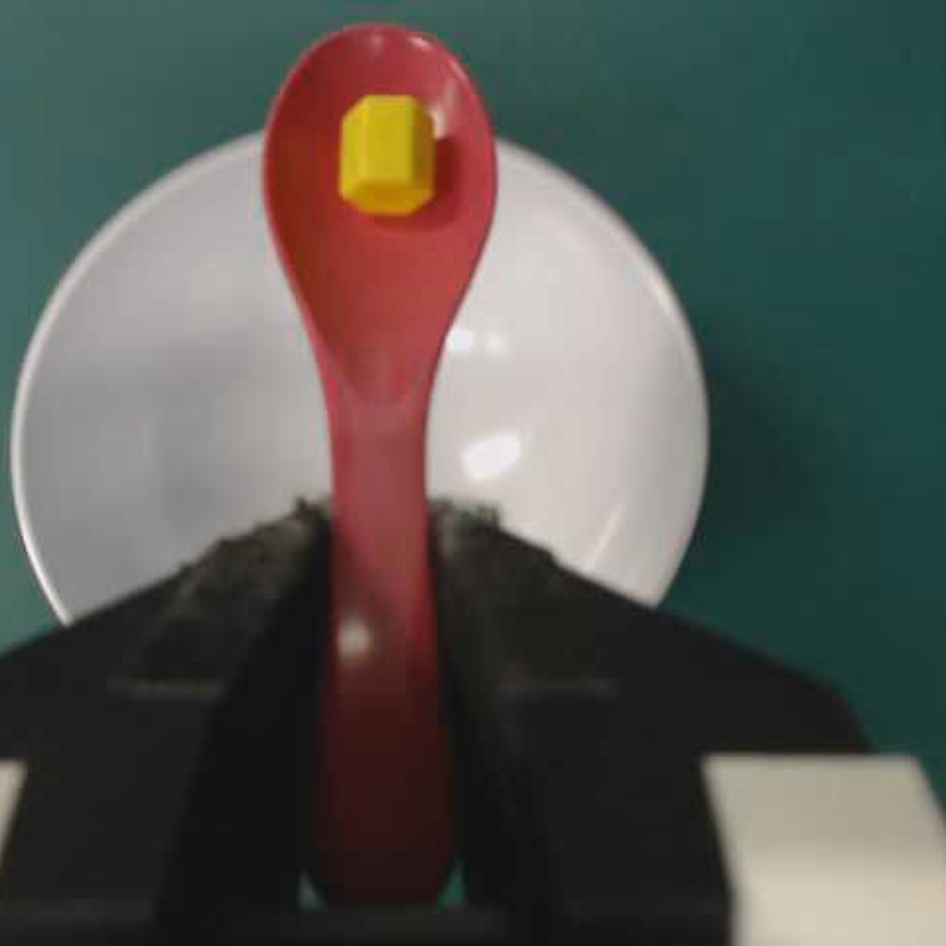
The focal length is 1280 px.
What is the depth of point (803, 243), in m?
0.367
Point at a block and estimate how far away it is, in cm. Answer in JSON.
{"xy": [383, 156], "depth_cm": 15.6}
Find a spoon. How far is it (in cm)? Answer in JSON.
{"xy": [381, 377], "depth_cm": 15.7}
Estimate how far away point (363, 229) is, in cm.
16.1
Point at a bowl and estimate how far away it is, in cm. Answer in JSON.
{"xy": [172, 414], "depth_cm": 32.1}
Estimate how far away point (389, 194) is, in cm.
15.8
